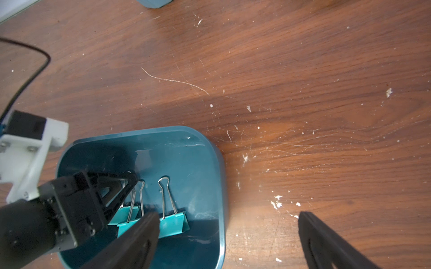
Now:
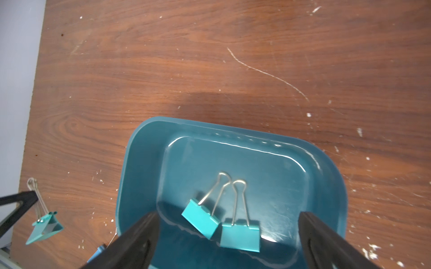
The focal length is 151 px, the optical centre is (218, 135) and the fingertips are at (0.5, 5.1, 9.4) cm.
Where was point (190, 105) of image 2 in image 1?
[120, 123]
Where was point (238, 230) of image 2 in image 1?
[168, 220]
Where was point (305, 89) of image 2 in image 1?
[204, 85]
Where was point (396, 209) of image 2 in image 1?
[285, 162]
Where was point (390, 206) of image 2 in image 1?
[281, 160]
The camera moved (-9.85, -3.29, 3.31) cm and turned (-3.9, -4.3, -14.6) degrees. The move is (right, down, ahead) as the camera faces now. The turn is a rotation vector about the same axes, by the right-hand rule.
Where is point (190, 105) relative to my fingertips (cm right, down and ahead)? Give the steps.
Match in image 1: (120, 123)
Lens distortion: small
Without the rotation = (120, 123) rotated by (3.9, 4.3, 14.6) degrees = (141, 91)
Parallax in x = 141 − 190 = -49 px
Pixels from centre = 141 − 218 = -77 px
Depth = (focal length × move right − pixels from centre × move ahead) ÷ parallax = (151 × (-9.85) − (-77) × 3.31) ÷ (-49) = (-1487.35 − (-254.87)) ÷ (-49) = -1232.48 ÷ (-49) = 25.2 cm
Right of the camera ≈ -4.8 cm
Down from the camera ≈ -4.7 cm
From the fingertips = (right, down, depth) − fingertips = (-4.8, -4.7, 25.2) − (0.5, 5.1, 9.4) = (-5.3, -9.8, 15.8) cm
Would closing now pinch that exact spot? no
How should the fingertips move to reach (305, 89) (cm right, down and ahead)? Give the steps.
Match in image 1: (204, 85)
Lens distortion: small
Without the rotation = (204, 85) rotated by (3.9, 4.3, 14.6) degrees = (230, 73)
Parallax in x = 230 − 305 = -75 px
Pixels from centre = 230 − 218 = 12 px
Depth = (focal length × move right − pixels from centre × move ahead) ÷ parallax = (151 × (-9.85) − 12 × 3.31) ÷ (-75) = (-1487.35 − 39.72) ÷ (-75) = -1527.07 ÷ (-75) = 20.4 cm
Right of the camera ≈ 11.6 cm
Down from the camera ≈ -5.8 cm
From the fingertips = (right, down, depth) − fingertips = (11.6, -5.8, 20.4) − (0.5, 5.1, 9.4) = (11.1, -10.9, 11.0) cm
Would closing now pinch that exact spot? no
